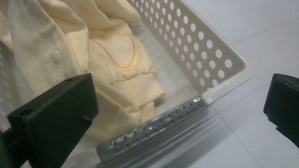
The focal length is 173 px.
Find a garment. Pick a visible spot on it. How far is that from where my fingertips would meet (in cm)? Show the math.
Where the fingertips would meet: at (175, 87), depth ~ 10.8 cm
Garment: at (98, 64), depth ~ 16.8 cm
Forward = object depth - fingertip depth = 16.8 - 10.8 = 6.0 cm
Right of the fingertips ~ -7.3 cm
Down from the fingertips ~ -2.5 cm
Total distance = sqrt(forward**2 + right**2 + down**2) = sqrt(6.0**2 + (-7.3)**2 + (-2.5)**2) = 9.8 cm
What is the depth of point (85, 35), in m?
0.136
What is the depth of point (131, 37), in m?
0.236
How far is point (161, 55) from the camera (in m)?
0.257
